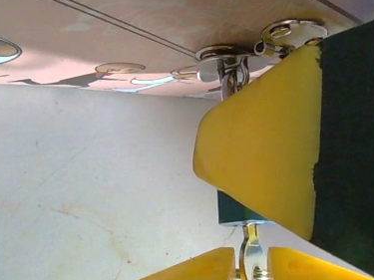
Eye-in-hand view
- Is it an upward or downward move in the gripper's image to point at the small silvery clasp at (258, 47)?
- To point right at the small silvery clasp at (258, 47), the image-frame shift for the gripper is up.
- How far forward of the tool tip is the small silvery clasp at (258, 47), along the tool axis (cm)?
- For the fingertips to be even with the small silvery clasp at (258, 47), the arm must advance 3.1 cm.
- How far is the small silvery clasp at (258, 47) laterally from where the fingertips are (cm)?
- In the left-right direction, the small silvery clasp at (258, 47) is displaced from the claw by 0.2 cm to the right.
